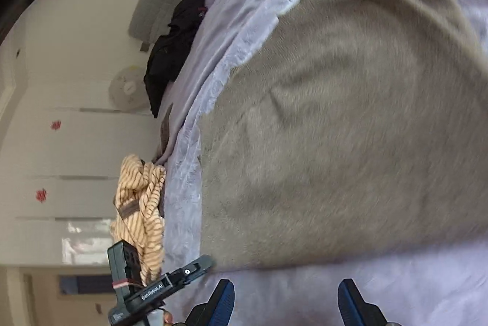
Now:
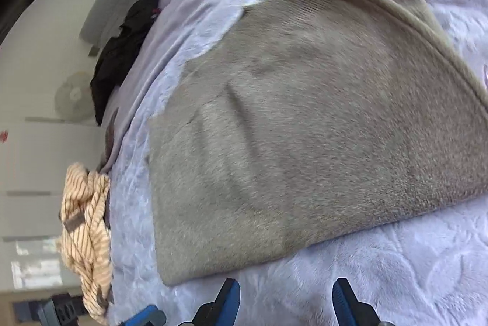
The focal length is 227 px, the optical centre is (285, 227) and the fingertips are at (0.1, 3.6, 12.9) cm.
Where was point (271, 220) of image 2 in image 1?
[298, 223]
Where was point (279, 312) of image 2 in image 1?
[296, 315]
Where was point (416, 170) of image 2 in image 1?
[431, 196]
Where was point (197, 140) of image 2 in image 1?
[241, 142]
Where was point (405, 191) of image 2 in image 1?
[417, 217]
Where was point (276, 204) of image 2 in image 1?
[303, 207]
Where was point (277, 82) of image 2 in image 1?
[312, 91]
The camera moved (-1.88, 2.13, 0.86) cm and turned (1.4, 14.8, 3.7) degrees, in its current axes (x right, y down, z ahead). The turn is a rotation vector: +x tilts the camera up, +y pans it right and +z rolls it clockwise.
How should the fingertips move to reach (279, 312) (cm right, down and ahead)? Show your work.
Same point in image 1: (296, 315)
Lens distortion: too large to triangulate
Estimated depth ≈ 16.9 cm
Right of the camera ≈ -0.5 cm
Down from the camera ≈ 6.7 cm
From the fingertips = (right, down, depth) − fingertips = (-0.5, 6.7, 16.9) − (0.1, 3.6, 12.9) = (-0.6, 3.1, 4.0) cm
Would the fingertips close on that exact spot? no
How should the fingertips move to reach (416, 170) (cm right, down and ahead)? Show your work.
Same point in image 1: (431, 196)
Lens distortion: too large to triangulate
Estimated depth ≈ 10.9 cm
Right of the camera ≈ 7.3 cm
Down from the camera ≈ -3.2 cm
From the fingertips = (right, down, depth) − fingertips = (7.3, -3.2, 10.9) − (0.1, 3.6, 12.9) = (7.2, -6.8, -2.0) cm
Would the fingertips close on that exact spot? no
